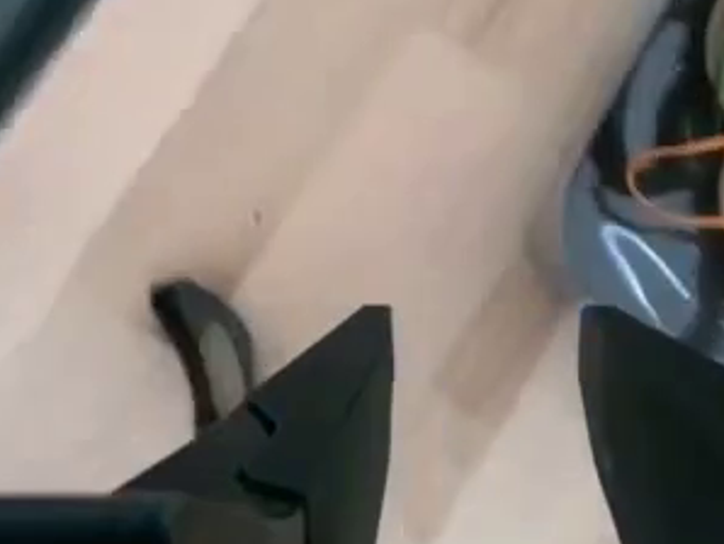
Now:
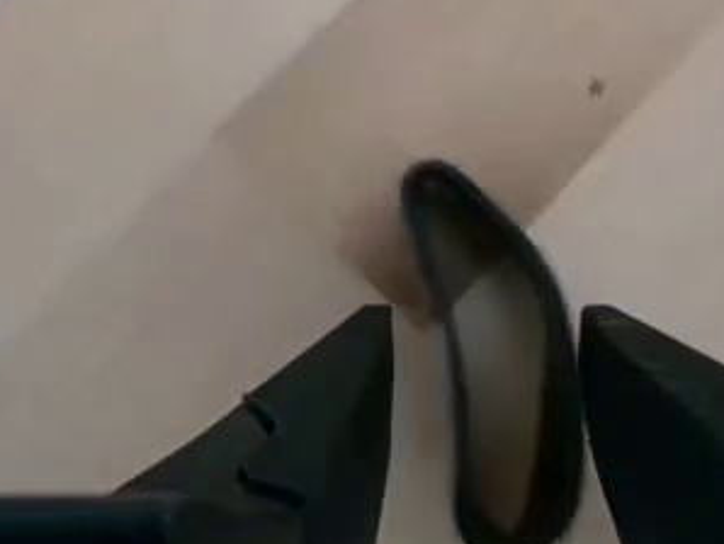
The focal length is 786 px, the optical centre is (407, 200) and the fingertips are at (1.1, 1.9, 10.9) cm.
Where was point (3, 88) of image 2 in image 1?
out of view
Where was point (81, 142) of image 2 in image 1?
[1, 292]
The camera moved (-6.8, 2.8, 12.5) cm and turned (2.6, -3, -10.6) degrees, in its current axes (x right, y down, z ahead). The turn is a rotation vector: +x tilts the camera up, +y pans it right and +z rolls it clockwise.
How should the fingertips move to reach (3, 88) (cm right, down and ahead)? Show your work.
Match in image 1: out of view, so can't triangulate
Depth: about 12.8 cm
Right of the camera = (x - centre x) * depth / focal length = (3 - 407) * 12.8 / 786 = -6.6 cm
Down from the camera = (y - centre y) * depth / focal length = (88 - 200) * 12.8 / 786 = -1.8 cm
From the fingertips = (right, down, depth) - fingertips = (-6.6, -1.8, 12.8) - (1.1, 1.9, 10.9) = (-7.7, -3.7, 1.9) cm
Is that point where the fingertips would close? no
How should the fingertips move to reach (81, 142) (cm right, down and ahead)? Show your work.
Match in image 1: (1, 292)
Lens distortion: small
Without the rotation = (1, 292) rotated by (-2.6, 3, 10.6) degrees = (37, 254)
Shift in y = 254 - 142 = 112 px
Pixels from centre = 254 - 200 = 54 px
Depth = (focal length * move down - pixels from centre * move ahead) / shift = (786 * 2.8 - 54 * 12.5) / 112 = (2200.8 - 675) / 112 = 1525.8 / 112 = 13.6 cm
Right of the camera = (x - centre x) * depth / focal length = (81 - 407) * 13.6 / 786 = -5.6 cm
Down from the camera = (y - centre y) * depth / focal length = (142 - 200) * 13.6 / 786 = -1.0 cm
From the fingertips = (right, down, depth) - fingertips = (-5.6, -1.0, 13.6) - (1.1, 1.9, 10.9) = (-6.7, -2.9, 2.7) cm
Is that point where the fingertips would close? no
